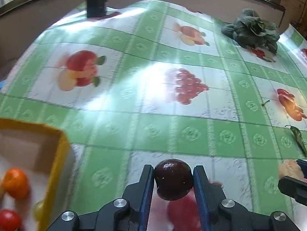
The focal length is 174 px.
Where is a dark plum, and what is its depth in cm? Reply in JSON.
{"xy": [173, 183], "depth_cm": 11.0}
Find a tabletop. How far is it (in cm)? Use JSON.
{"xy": [147, 80], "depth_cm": 28.0}
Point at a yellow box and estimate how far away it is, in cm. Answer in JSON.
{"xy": [60, 148], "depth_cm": 14.6}
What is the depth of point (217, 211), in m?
0.075
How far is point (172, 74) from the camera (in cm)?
29.6
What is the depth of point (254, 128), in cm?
24.0
